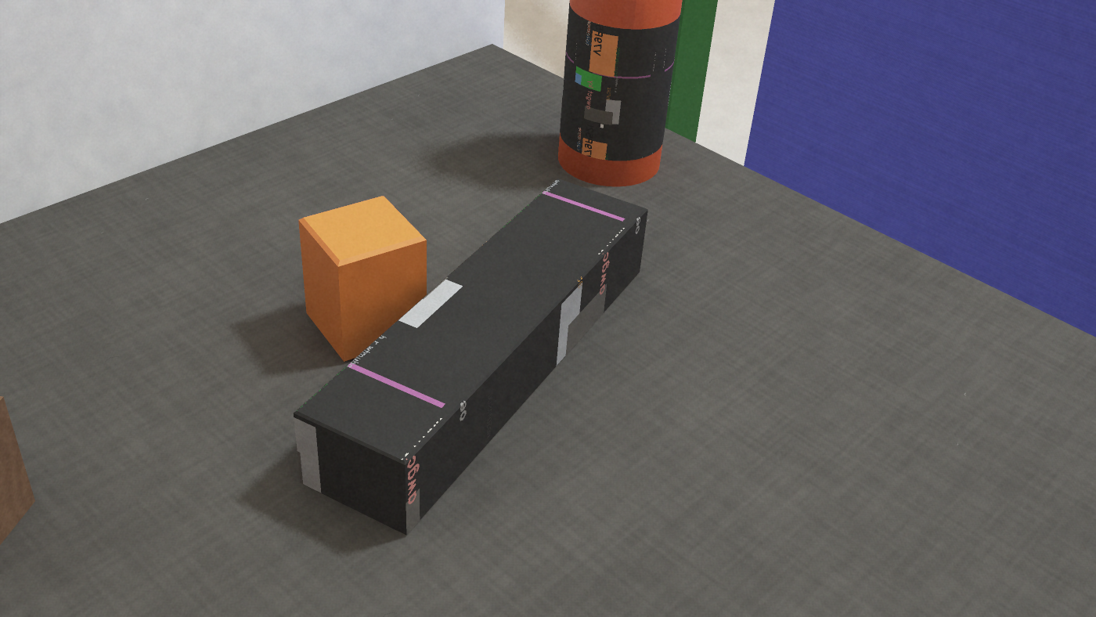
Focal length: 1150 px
[request] How far is the point at [437, 443] from me, looking through this camera, in m? A rough figure will do. Return JSON.
[reply] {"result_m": 0.39}
[request] Range to the box at [467, 355], in m? A rough figure will do. Return JSON.
[reply] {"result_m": 0.41}
[request] How far away does the block at [361, 272] sit from the point where this was shot, in m? A rough figure will do. Return JSON.
[reply] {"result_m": 0.44}
[request] Distance of the point at [819, 90] from the lens, in m? A rough figure will do. Return JSON.
[reply] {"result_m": 0.96}
[request] How far from the camera would you say the point at [328, 260] is, in m? A rough figure will do. Return JSON.
[reply] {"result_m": 0.44}
[request] Estimate how far from the lens the point at [722, 0] is. (in m) A rough figure will do. Return JSON.
[reply] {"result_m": 2.45}
